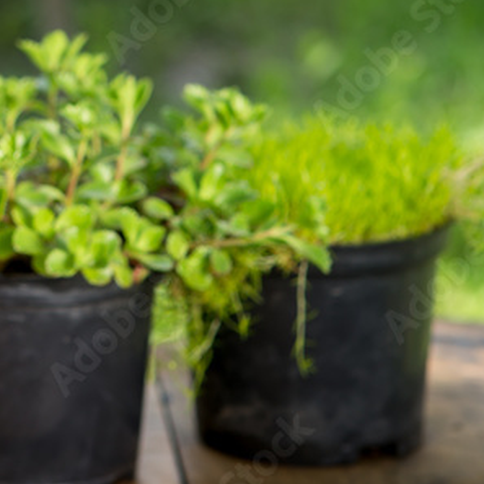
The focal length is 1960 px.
[INFO] the black plastic pot at pixel column 341, row 362 z distance from camera: 97.9 cm
[INFO] estimated width of the black plastic pot at pixel column 341, row 362: 11.3 cm
